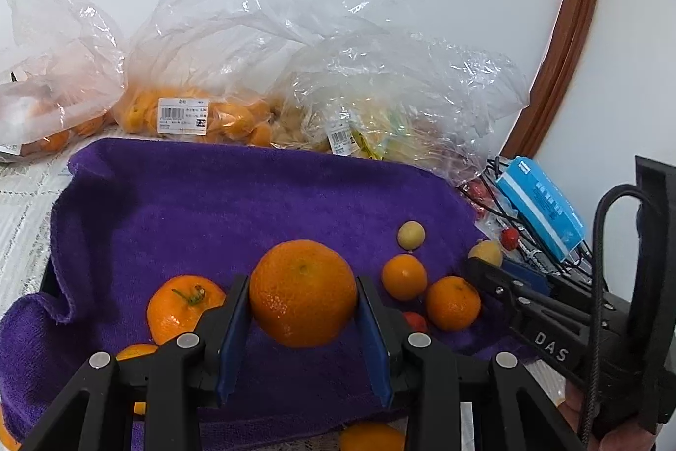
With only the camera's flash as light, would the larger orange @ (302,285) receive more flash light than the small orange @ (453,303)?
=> Yes
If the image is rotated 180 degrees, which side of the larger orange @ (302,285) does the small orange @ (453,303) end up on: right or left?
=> Left
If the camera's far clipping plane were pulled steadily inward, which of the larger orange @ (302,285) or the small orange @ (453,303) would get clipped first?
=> The small orange
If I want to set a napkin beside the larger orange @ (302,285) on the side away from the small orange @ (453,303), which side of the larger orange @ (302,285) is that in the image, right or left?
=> Left
